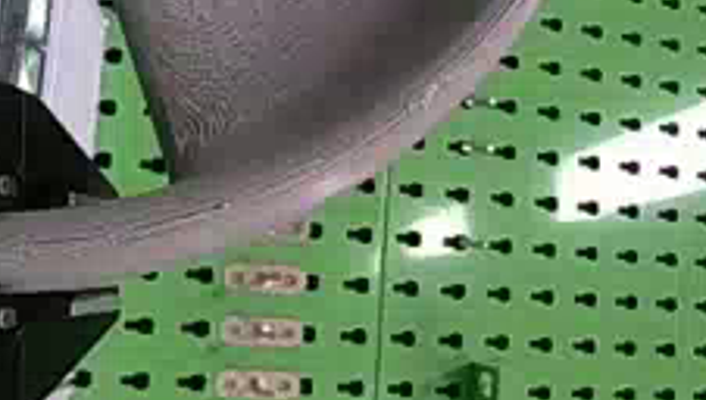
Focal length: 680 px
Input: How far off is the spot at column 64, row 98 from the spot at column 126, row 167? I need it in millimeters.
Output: I'd say 119 mm.
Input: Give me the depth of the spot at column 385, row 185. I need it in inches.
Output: About 26.8 in from the camera.
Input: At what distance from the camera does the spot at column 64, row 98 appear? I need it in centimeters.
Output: I'd estimate 52.8 cm.
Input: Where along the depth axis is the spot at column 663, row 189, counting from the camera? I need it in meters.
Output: Roughly 0.736 m from the viewpoint.
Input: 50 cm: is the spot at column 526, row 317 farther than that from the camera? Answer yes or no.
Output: Yes.
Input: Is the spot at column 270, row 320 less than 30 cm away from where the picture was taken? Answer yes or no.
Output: No.
